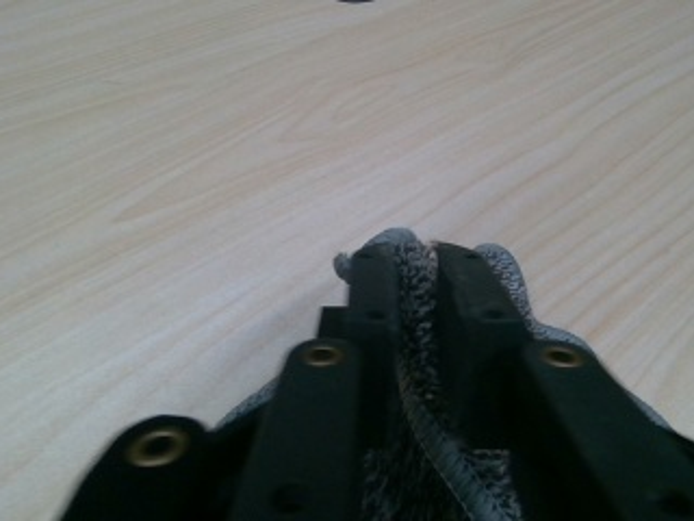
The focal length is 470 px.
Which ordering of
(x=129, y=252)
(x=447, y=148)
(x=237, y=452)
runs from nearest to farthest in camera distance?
(x=237, y=452) < (x=129, y=252) < (x=447, y=148)

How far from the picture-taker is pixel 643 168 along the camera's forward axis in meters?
0.204

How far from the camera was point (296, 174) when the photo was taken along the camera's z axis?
0.199 meters

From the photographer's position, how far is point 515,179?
0.199 m

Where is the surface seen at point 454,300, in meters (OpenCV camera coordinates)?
(0.020, 0.007, 0.085)

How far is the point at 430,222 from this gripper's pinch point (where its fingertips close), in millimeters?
80

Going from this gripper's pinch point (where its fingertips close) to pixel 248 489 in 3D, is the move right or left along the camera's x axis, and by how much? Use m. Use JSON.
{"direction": "left", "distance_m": 0.026}

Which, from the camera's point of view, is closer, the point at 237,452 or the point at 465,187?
the point at 237,452

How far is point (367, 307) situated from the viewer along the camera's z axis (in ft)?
0.277

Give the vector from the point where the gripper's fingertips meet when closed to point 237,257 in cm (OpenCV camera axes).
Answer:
(-5.7, -0.9, 6.6)

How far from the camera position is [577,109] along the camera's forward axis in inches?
8.74

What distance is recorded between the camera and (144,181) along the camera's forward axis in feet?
0.642

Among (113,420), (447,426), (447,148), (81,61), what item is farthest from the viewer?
(81,61)

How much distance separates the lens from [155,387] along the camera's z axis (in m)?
0.154

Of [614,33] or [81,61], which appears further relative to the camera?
[614,33]

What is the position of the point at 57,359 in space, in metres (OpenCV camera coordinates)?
(-0.094, 0.032, 0.159)

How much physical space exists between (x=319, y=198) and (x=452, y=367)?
0.396ft

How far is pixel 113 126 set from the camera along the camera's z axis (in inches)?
8.27

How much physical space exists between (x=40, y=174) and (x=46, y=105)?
41 mm

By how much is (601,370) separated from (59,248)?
184 millimetres

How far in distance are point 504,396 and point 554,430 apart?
1.8 centimetres

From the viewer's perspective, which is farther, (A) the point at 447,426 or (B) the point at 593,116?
(B) the point at 593,116

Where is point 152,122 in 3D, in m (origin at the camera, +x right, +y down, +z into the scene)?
(-0.085, -0.061, 0.212)

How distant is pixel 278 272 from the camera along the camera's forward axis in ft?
0.576

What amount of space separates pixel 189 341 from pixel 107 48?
164 mm

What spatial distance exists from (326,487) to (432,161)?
17.3 cm

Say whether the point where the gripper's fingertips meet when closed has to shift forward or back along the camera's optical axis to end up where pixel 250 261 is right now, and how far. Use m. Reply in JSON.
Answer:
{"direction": "forward", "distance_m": 0.065}
